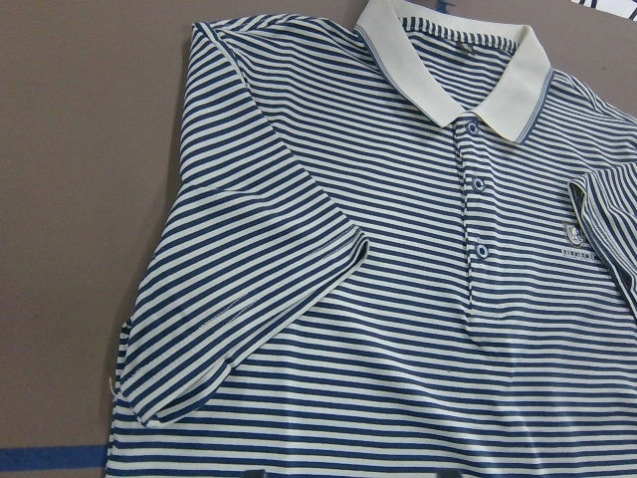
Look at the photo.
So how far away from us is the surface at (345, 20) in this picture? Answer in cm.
36.5 centimetres

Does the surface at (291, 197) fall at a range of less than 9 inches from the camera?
no

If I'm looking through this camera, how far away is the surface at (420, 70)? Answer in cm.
35.9 centimetres

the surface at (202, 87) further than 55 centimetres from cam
no

